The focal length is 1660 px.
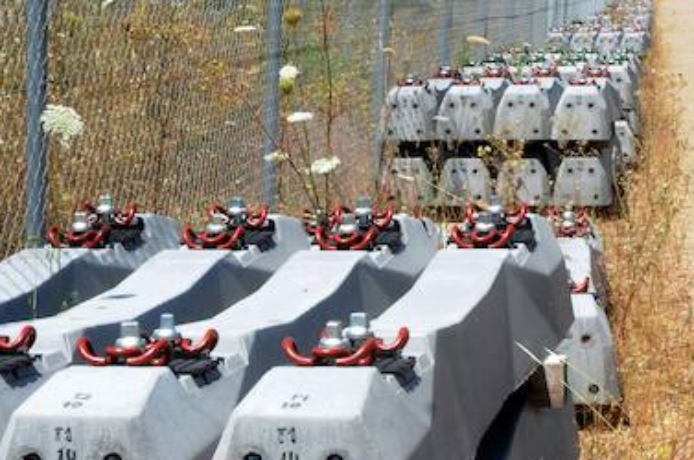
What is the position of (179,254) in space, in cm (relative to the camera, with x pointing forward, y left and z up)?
(491, 49, -7)

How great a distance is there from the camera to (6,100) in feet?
17.4

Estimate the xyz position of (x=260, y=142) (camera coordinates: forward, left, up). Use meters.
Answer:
(7.68, 0.40, 0.40)

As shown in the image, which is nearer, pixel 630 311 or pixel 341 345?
pixel 341 345

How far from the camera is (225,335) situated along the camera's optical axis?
381 cm

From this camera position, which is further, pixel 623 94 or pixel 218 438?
pixel 623 94

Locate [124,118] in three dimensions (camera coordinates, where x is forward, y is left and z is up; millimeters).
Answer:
(6164, 821, 411)

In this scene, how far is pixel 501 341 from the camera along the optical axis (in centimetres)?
417

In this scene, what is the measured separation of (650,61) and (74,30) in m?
23.1

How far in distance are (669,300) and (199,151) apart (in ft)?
9.01

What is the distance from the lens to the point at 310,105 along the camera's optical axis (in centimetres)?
870

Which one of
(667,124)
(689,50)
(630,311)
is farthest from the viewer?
(689,50)

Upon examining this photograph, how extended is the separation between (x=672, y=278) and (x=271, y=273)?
4372 millimetres

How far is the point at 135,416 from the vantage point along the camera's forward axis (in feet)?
10.3

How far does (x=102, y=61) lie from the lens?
230 inches

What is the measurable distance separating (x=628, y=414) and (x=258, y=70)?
8.25 ft

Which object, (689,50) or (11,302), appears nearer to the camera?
(11,302)

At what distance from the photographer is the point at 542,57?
556 inches

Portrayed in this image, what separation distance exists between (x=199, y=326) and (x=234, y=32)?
2947 mm

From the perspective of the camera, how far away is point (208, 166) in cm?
711

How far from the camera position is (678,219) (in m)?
11.4

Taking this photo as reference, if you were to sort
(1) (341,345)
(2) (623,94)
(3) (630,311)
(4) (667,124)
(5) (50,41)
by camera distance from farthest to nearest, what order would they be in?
(4) (667,124) > (2) (623,94) > (3) (630,311) > (5) (50,41) > (1) (341,345)

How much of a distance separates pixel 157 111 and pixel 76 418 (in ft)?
11.3
